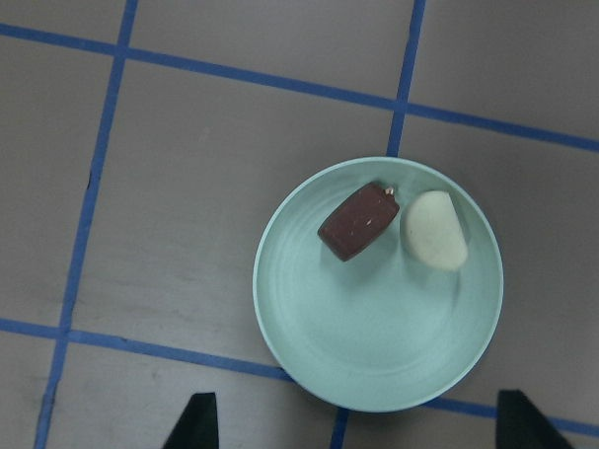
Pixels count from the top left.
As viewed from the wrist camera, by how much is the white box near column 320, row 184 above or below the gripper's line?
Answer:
white box not found
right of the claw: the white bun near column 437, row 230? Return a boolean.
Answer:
true
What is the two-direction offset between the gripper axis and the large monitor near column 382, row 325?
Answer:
no large monitor in this image
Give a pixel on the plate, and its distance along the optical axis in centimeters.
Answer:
column 385, row 345, 38.5 cm
